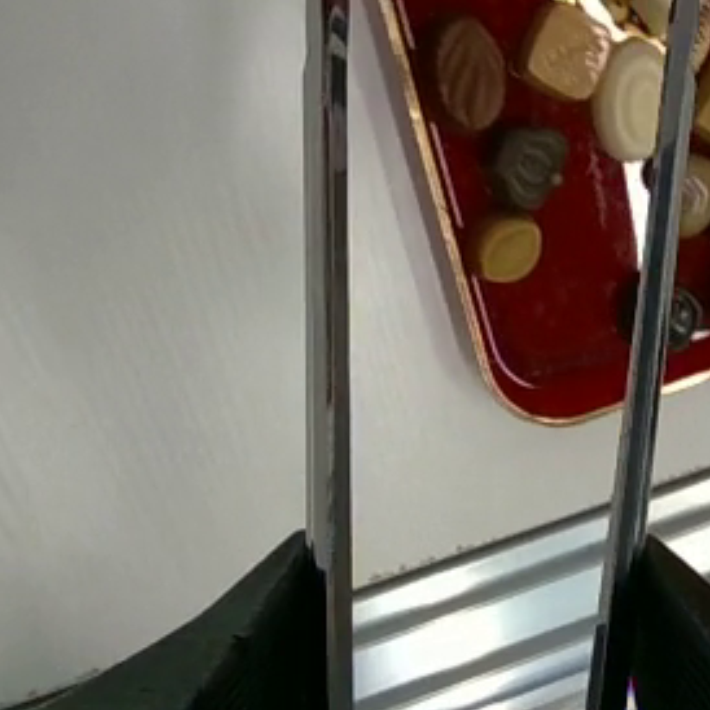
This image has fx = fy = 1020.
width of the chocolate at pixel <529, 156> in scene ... 2 centimetres
